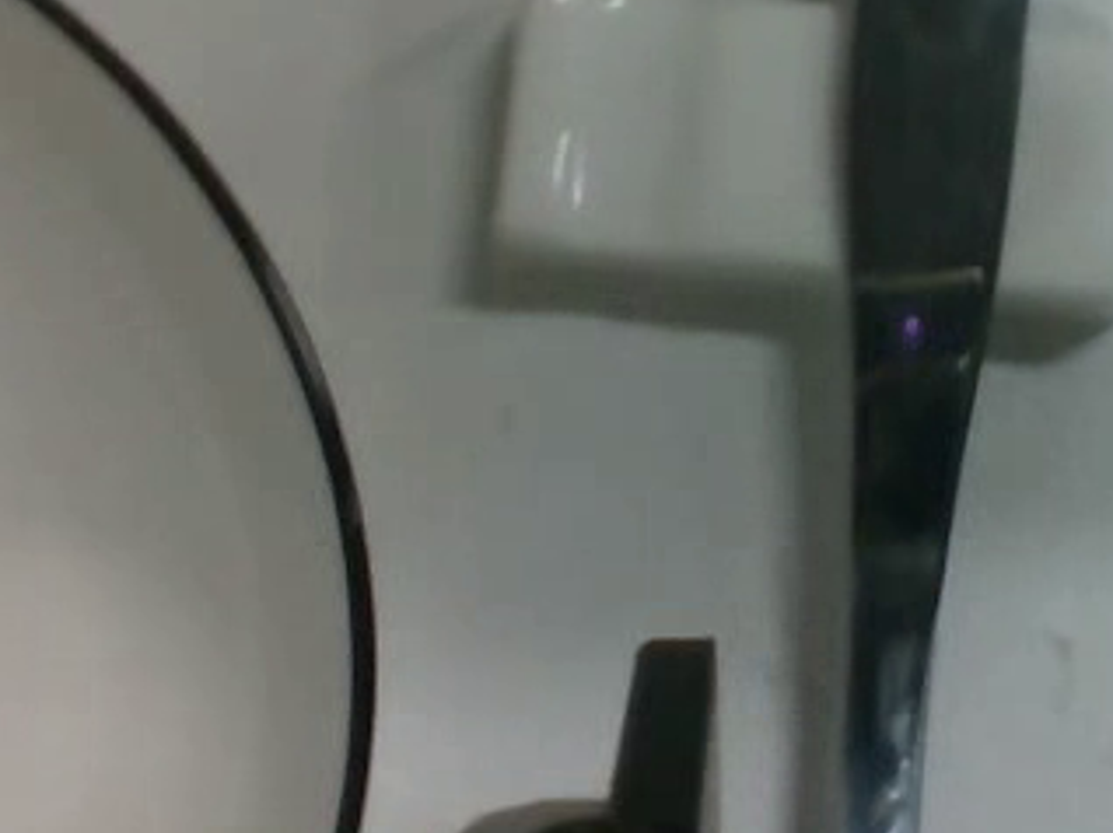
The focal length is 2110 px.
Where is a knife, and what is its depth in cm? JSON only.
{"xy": [939, 22], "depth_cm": 22.3}
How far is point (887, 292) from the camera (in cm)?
22.5
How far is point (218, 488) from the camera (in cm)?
23.3
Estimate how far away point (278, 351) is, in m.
0.227
